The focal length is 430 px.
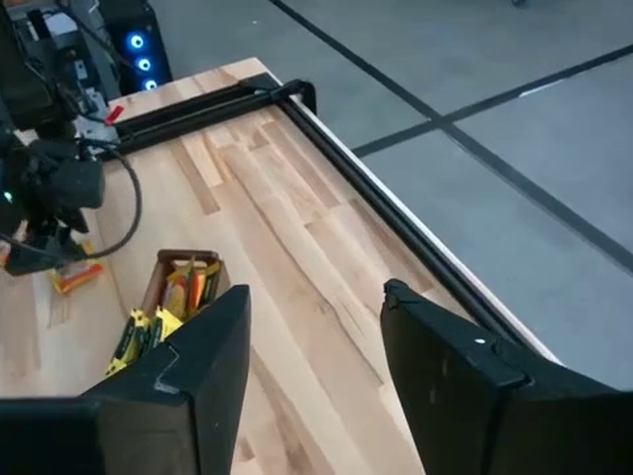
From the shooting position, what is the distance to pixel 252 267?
54.3 cm

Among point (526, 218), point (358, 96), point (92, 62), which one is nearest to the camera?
point (526, 218)

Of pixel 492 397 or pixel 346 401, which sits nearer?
pixel 492 397

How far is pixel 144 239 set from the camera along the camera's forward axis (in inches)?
22.61

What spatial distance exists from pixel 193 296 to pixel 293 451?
18.3 centimetres

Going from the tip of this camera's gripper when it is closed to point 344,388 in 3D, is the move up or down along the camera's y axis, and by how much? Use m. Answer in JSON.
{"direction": "down", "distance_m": 0.136}

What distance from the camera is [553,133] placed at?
212.4 centimetres

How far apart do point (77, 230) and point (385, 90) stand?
7.056ft

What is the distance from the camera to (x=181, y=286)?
0.459 m

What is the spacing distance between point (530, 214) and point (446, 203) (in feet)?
1.067

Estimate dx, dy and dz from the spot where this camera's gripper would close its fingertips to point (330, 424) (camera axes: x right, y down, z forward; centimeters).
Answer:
(1.1, 16.3, 30.9)

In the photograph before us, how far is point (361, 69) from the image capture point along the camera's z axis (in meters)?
2.587

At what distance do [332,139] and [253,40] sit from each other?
2.543m

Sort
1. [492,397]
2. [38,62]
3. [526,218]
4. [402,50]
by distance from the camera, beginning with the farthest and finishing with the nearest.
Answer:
[402,50] → [526,218] → [38,62] → [492,397]

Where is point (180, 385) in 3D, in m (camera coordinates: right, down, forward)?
(-0.019, 0.021, 0.059)

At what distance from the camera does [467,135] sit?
83.90 inches

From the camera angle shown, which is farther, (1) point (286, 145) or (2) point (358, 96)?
(2) point (358, 96)

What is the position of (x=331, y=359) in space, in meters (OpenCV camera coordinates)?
(0.015, 0.130, 0.462)

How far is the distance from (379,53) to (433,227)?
4.828ft

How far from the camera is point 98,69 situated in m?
2.005

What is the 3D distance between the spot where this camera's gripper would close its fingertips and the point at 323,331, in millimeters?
384

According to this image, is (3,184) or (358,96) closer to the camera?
(3,184)

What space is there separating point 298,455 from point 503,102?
2333mm

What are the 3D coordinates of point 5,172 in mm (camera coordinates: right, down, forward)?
(-292, -61, 379)

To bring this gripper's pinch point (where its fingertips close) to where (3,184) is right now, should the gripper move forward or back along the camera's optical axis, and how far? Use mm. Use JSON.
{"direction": "forward", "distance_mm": 259}

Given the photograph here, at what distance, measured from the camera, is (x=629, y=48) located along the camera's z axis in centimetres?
264.1

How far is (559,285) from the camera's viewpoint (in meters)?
1.566
